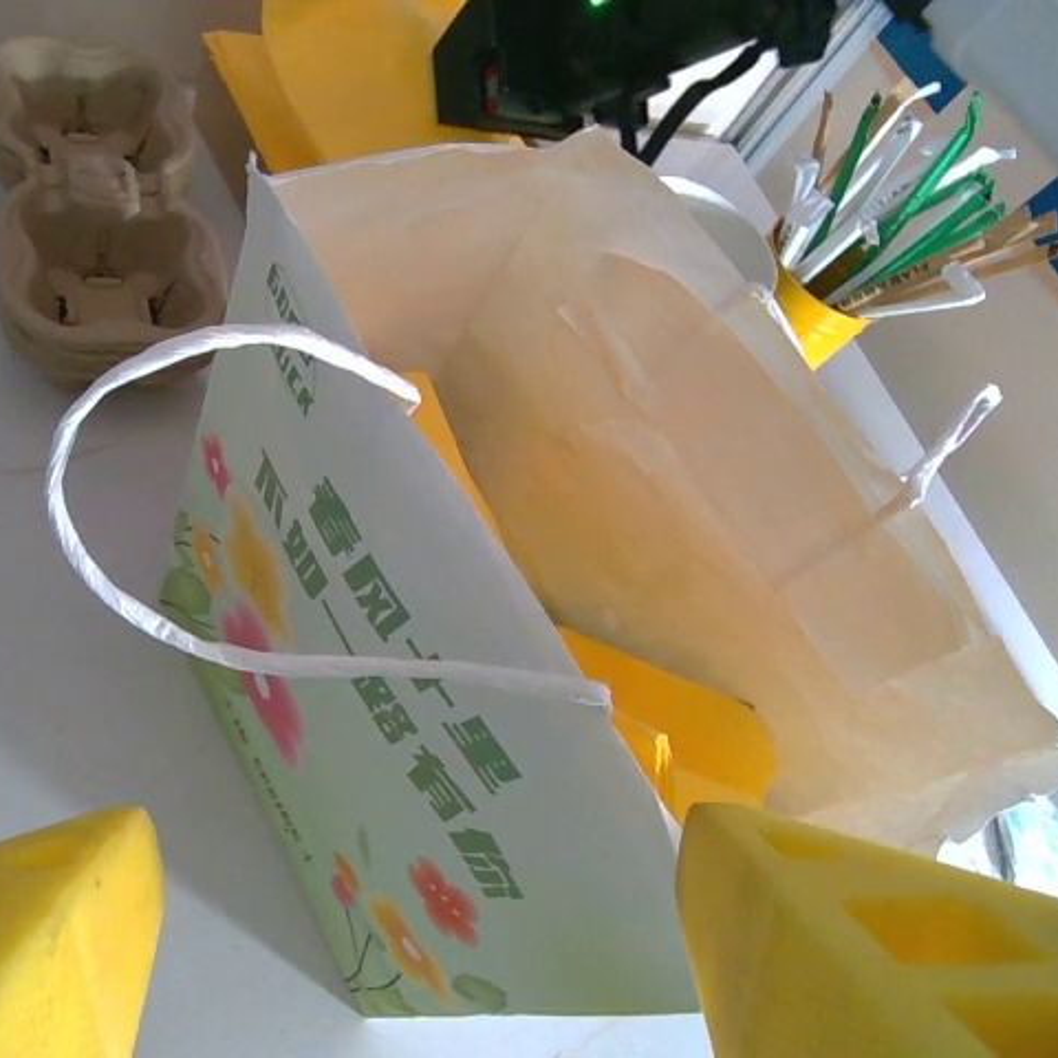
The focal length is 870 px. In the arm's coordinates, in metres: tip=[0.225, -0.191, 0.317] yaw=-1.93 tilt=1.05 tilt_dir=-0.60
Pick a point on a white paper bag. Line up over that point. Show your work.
White paper bag: pixel (360, 728)
Spot straight below the gripper: (124, 1004)
Offset right in the picture ≈ 0.040 m
Offset up in the picture ≈ 0.064 m
Picture right, in the arm's axes = (cos(yaw), sin(yaw)) = (cos(-1.93), sin(-1.93)) = (-0.352, -0.936)
Picture up, in the arm's axes = (-sin(yaw), cos(yaw)) = (0.936, -0.352)
Move = offset right · picture right + offset up · picture up = 0.040 · (-0.352, -0.936) + 0.064 · (0.936, -0.352) = (0.046, -0.060) m
New position = tip + move = (0.225, -0.191) + (0.046, -0.060) = (0.271, -0.251) m
Length of the move = √(0.046² + (-0.060)²) = 0.076 m
Lined up to begin with (within 0.02 m)? 0.076 ≥ 0.02, so no
